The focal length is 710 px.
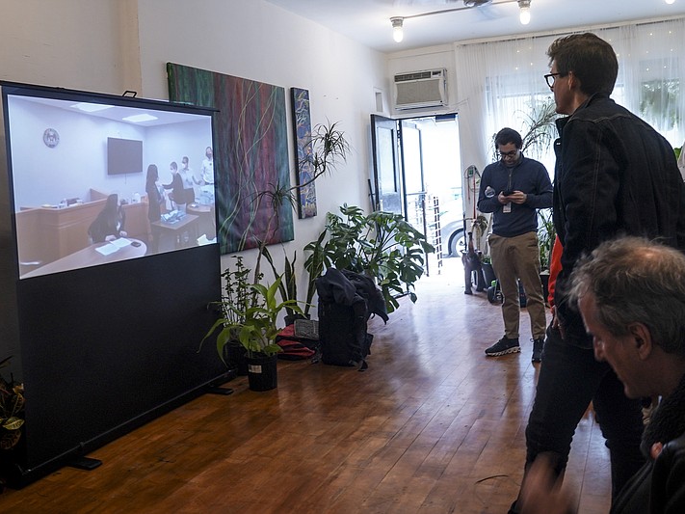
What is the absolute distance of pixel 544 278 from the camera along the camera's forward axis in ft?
21.5

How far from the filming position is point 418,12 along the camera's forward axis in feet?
21.4

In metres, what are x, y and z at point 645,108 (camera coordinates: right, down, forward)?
(3.16, -1.55, 7.42)

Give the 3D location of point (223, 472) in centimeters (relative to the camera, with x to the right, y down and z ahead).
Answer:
(-54, 97, 320)

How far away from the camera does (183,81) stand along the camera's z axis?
4.60m

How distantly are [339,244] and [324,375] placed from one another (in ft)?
5.38

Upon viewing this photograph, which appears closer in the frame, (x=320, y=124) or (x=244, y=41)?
(x=244, y=41)

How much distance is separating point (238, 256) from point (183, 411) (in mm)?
1464

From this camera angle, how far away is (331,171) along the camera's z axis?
6898 mm

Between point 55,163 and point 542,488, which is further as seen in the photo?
point 55,163

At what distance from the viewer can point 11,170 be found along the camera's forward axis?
117 inches

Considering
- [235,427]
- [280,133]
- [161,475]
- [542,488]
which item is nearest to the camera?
[542,488]

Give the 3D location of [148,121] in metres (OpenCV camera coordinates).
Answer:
(-1.05, -0.74, 3.84)

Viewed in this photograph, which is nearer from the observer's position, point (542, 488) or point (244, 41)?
point (542, 488)

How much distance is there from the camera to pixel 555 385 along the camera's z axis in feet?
6.68

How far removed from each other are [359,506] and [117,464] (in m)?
1.25

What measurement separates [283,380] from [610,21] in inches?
211

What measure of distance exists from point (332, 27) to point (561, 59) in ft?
16.7

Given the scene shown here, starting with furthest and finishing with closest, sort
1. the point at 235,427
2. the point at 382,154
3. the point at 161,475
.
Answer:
the point at 382,154, the point at 235,427, the point at 161,475

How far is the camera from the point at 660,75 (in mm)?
7364

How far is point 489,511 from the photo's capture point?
2.72 meters

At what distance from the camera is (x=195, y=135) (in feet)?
14.0

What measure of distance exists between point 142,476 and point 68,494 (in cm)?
31
